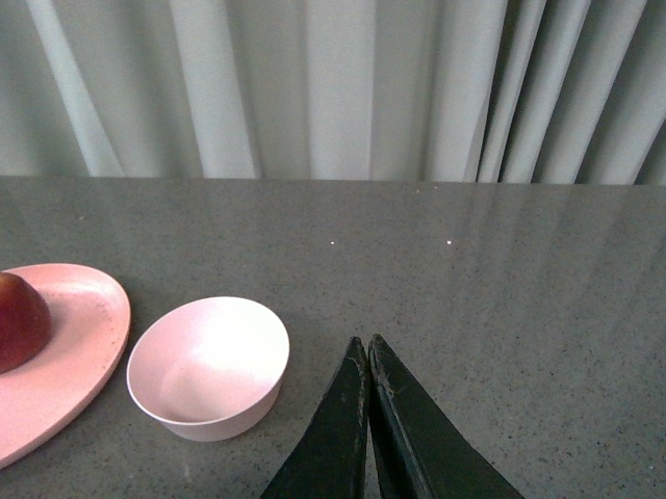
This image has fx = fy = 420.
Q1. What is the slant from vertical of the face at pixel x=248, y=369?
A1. 80 degrees.

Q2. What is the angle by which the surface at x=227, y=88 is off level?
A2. 87 degrees.

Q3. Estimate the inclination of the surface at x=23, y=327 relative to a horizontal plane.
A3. 81 degrees.

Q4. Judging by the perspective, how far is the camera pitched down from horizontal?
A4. 35 degrees.

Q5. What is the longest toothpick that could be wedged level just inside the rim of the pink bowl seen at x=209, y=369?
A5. 115mm.

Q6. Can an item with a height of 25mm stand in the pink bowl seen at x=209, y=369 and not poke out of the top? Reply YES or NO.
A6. YES.

